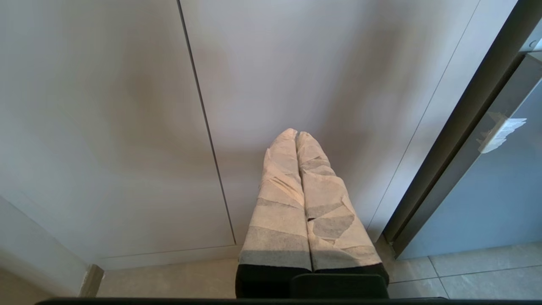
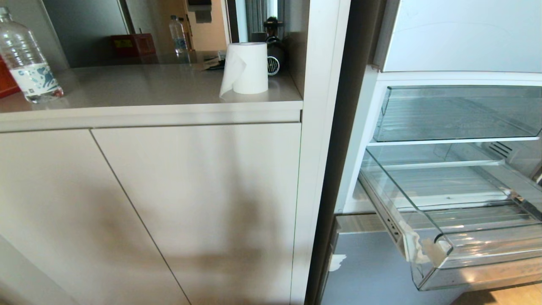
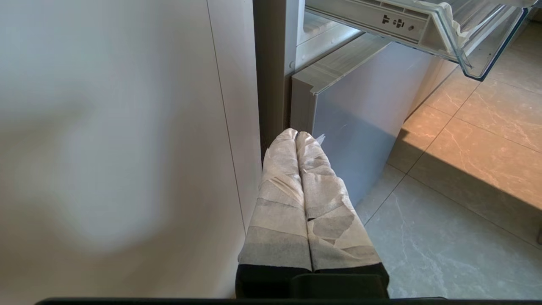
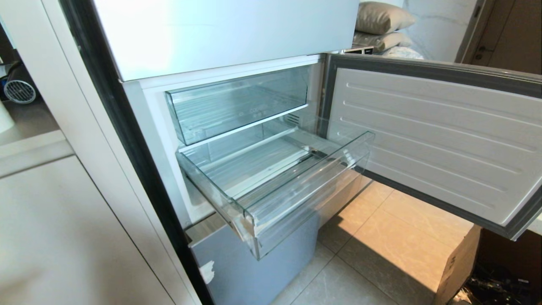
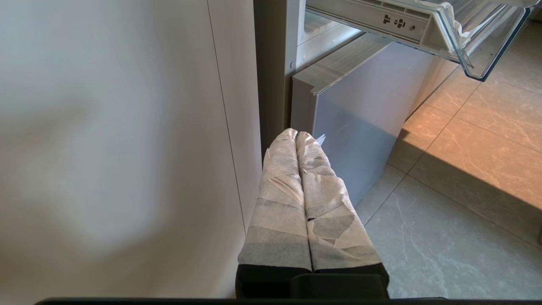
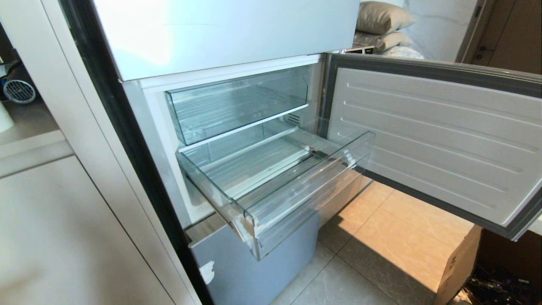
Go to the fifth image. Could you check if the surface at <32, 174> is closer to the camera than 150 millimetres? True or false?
false
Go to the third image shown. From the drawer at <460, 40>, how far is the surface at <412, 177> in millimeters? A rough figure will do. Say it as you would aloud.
one thousand ninety-two millimetres
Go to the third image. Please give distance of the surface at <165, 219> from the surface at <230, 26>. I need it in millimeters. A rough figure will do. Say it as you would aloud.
two hundred ninety millimetres
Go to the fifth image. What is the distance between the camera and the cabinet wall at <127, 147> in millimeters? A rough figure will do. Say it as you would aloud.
three hundred seven millimetres
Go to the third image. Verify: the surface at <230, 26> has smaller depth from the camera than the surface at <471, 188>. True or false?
true
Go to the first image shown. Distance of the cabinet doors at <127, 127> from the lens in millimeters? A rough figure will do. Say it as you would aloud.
five hundred seventeen millimetres
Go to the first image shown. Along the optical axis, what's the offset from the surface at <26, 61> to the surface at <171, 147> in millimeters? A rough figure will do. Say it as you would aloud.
one hundred sixty-seven millimetres
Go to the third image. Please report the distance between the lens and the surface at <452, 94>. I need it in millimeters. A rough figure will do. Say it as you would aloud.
one thousand six hundred ninety-one millimetres
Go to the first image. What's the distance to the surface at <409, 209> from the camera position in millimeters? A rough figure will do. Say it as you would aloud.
eight hundred sixty-six millimetres
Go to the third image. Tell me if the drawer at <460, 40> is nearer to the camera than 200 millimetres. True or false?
false
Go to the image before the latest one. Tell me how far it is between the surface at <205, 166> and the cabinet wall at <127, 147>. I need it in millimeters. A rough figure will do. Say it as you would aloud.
one hundred thirty-five millimetres
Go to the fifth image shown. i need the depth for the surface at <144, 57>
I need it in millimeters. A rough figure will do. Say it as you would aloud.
two hundred sixty-nine millimetres
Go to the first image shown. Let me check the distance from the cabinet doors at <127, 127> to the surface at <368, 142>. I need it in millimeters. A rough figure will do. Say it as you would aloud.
five hundred eleven millimetres
